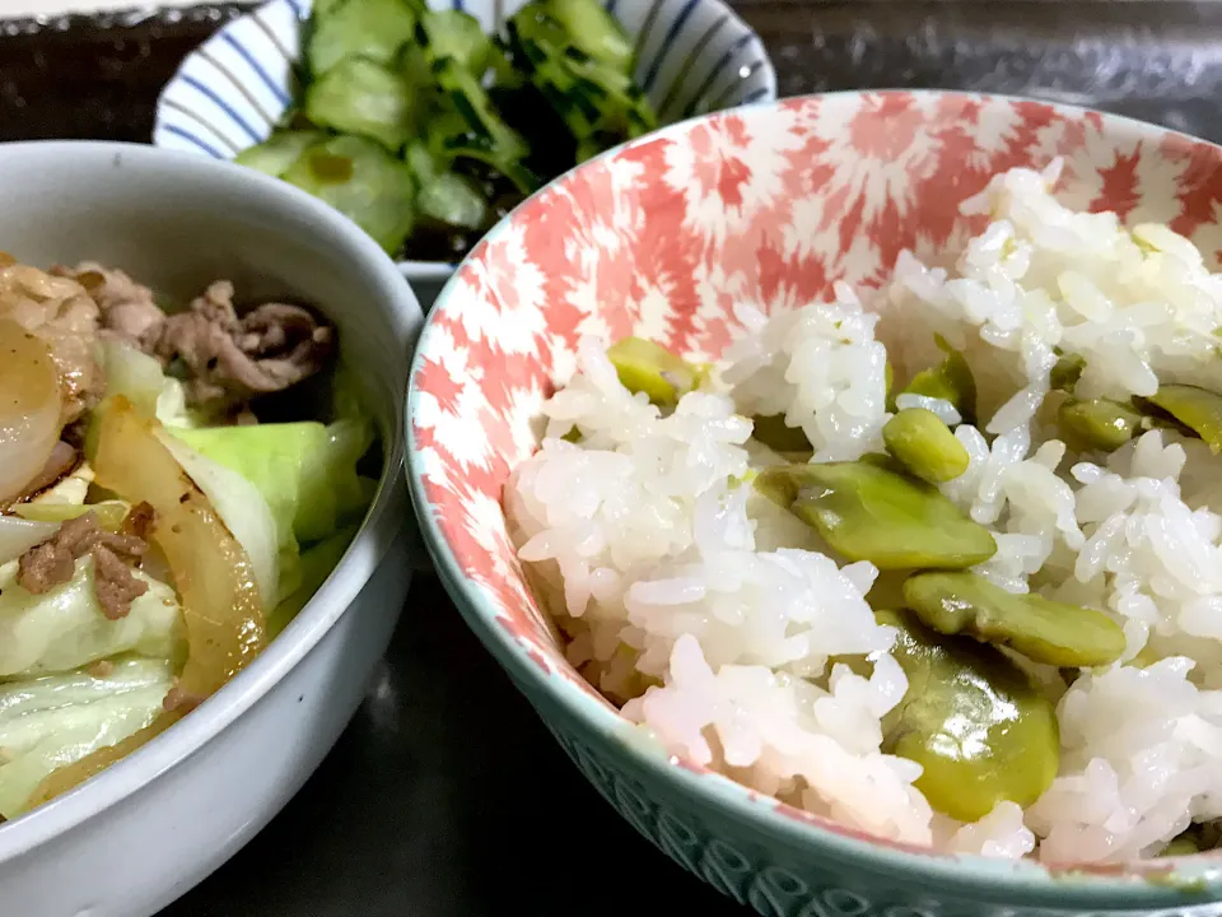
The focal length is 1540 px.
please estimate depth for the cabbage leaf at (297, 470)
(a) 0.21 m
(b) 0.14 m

(a)

